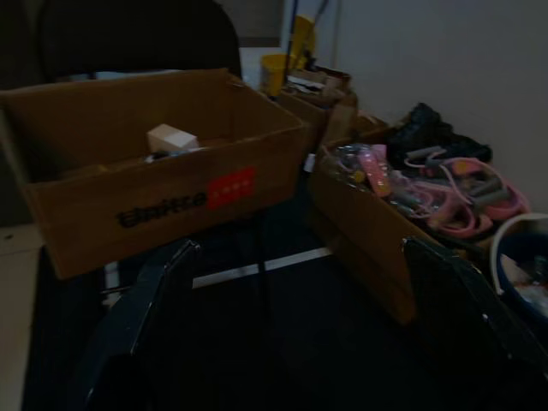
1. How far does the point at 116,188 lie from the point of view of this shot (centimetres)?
46.8 centimeters.
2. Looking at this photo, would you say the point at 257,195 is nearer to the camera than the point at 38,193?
No.
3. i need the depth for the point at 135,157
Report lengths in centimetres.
78.2 centimeters.
